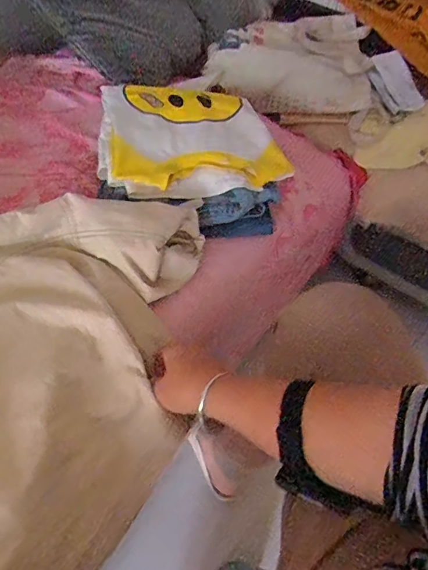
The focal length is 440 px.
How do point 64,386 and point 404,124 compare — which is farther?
point 404,124

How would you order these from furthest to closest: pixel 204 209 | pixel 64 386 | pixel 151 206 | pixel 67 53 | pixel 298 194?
pixel 67 53 > pixel 298 194 > pixel 204 209 > pixel 151 206 > pixel 64 386

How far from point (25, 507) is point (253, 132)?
559mm

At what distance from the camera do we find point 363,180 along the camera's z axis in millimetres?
866

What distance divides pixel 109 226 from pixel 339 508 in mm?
389

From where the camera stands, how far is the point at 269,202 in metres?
0.652

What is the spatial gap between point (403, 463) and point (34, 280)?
42.0 cm

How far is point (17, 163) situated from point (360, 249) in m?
0.677

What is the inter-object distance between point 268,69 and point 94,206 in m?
0.508

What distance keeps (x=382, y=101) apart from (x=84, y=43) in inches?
23.01

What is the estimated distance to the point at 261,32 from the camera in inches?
34.56

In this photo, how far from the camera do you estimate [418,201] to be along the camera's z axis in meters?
0.868

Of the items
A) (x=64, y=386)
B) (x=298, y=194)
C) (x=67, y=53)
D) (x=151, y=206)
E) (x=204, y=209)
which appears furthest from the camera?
(x=67, y=53)

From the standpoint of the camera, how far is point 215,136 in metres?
0.658

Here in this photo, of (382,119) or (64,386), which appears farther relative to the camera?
(382,119)

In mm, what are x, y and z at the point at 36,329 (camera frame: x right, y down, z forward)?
(-194, 49, 480)

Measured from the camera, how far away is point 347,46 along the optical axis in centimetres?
86.7

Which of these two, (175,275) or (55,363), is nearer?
(55,363)

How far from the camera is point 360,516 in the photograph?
1.221 ft

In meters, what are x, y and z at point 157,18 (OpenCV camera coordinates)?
(-0.109, -0.516, 0.850)

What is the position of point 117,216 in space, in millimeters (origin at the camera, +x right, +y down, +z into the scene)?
(-120, -85, 545)

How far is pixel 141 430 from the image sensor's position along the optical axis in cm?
46.8

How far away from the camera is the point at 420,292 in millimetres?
937
